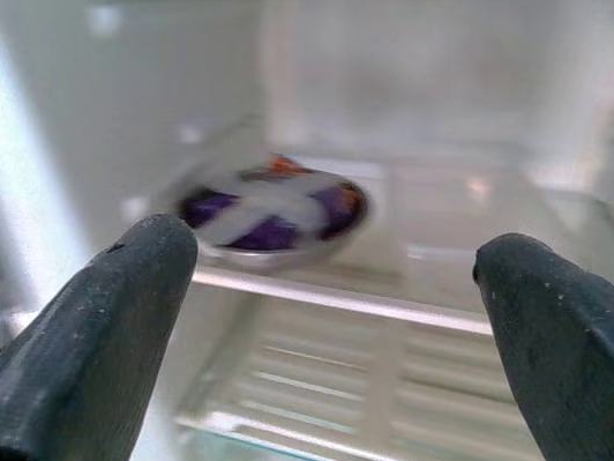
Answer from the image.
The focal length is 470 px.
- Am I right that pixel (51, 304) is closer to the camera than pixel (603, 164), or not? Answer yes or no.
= yes
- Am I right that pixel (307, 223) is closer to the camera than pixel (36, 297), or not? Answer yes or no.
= no
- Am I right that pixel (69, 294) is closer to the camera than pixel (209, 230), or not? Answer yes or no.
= yes
